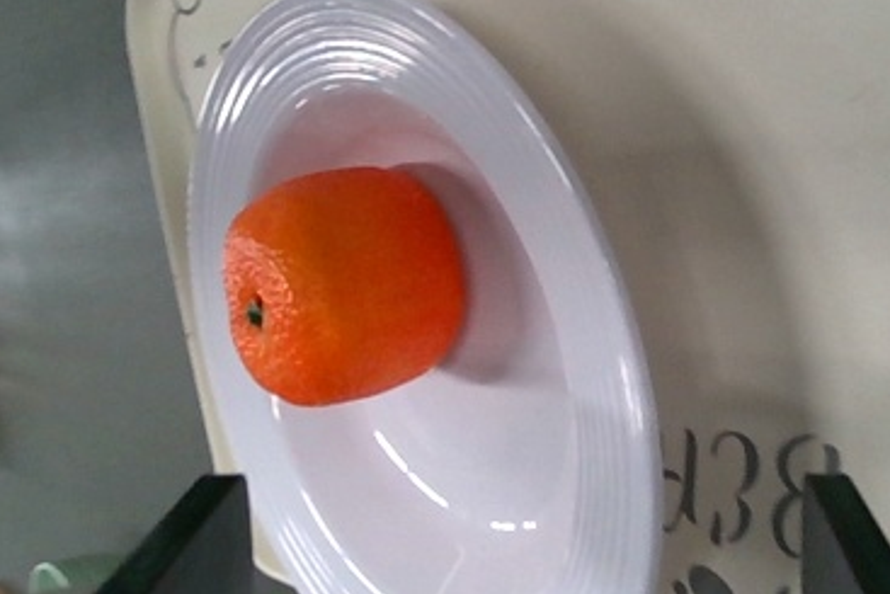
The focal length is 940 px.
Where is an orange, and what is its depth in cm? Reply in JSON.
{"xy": [345, 275], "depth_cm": 25.0}
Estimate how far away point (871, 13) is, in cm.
18.8
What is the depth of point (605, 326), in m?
0.20
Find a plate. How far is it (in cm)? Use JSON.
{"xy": [461, 517], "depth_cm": 31.1}
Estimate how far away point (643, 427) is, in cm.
20.0
